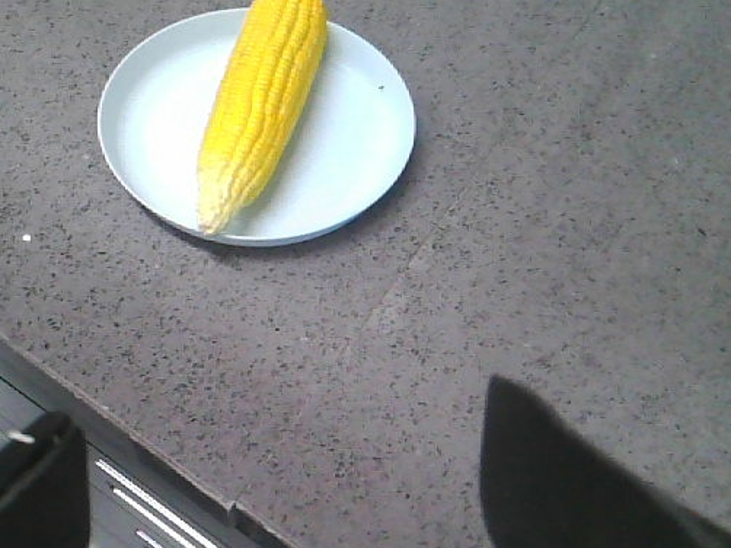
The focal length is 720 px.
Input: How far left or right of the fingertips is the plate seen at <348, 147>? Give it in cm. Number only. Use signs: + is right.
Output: +3.8
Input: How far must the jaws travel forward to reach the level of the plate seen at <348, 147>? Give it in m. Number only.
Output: 0.326
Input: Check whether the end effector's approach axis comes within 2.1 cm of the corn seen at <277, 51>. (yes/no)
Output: No
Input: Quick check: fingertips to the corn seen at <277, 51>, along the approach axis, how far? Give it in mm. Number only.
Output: 321
